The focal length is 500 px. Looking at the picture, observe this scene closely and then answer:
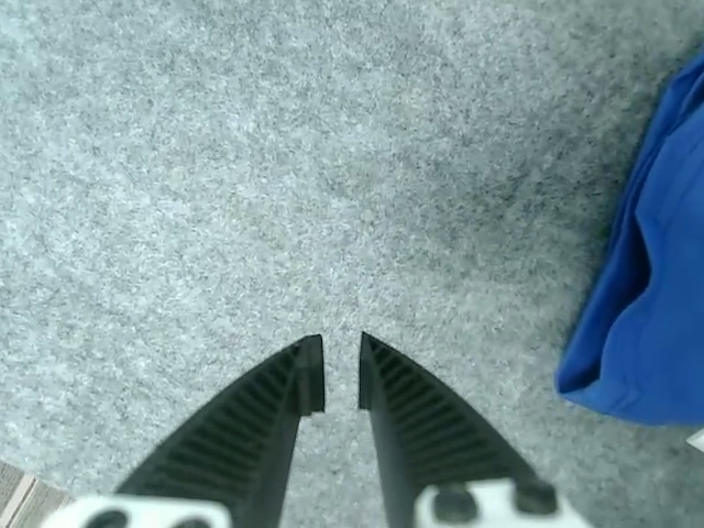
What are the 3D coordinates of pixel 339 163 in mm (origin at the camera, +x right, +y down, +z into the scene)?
(-4, -42, 203)

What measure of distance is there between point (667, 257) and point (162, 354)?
0.212 metres

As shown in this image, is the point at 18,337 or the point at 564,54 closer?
the point at 564,54

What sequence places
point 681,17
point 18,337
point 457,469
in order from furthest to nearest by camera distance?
point 18,337 > point 681,17 > point 457,469

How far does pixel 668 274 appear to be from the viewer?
0.611 ft

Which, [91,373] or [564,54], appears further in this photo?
[91,373]

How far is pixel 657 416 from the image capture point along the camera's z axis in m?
0.199

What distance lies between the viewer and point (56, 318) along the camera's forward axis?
224 mm

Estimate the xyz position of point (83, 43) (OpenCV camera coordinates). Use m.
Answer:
(-0.105, -0.087, 0.195)

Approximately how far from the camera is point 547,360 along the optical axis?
217mm

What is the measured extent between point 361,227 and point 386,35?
0.244ft

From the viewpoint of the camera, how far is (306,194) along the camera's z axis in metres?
0.206

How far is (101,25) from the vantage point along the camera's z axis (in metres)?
0.194

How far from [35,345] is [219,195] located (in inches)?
4.41

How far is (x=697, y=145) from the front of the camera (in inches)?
6.99

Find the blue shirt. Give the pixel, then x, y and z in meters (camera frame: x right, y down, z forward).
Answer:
(656, 308), at (0.116, 0.016, 0.190)

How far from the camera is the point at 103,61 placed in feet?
0.645

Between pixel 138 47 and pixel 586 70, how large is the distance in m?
0.173
